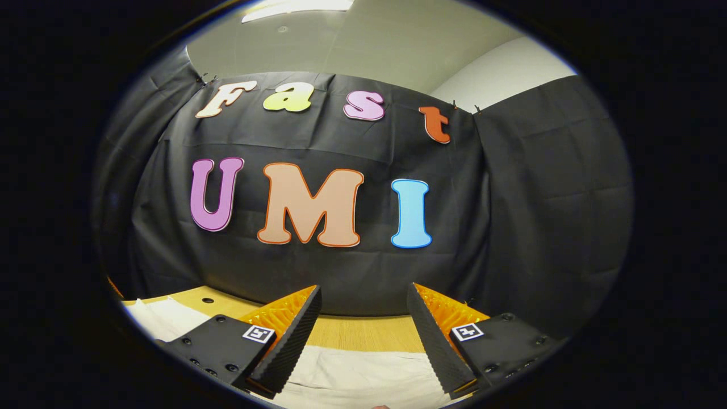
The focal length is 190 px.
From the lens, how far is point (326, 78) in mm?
660

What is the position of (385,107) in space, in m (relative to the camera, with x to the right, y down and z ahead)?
(0.094, -0.521, 0.704)

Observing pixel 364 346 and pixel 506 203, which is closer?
pixel 364 346

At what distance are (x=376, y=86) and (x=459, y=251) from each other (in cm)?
97.6

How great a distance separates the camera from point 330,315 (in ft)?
1.83

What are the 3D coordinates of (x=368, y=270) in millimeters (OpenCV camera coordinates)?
(12, 233, 579)

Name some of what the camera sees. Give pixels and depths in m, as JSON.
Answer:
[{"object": "black cloth wall", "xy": [511, 227], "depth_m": 0.647}, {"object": "wooden table", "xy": [363, 332], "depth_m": 0.466}]

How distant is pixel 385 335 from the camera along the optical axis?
0.45 meters

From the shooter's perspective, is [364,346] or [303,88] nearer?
[364,346]

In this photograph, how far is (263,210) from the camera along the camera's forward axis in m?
0.52

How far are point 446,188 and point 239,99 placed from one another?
106.3 centimetres

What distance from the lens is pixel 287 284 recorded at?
0.52m

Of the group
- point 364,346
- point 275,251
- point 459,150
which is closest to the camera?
point 364,346

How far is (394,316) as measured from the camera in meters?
0.60

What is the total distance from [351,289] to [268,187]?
1.566 feet

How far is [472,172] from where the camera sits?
2.509 feet

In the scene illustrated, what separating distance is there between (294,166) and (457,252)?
740 millimetres

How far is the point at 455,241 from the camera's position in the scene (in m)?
0.68
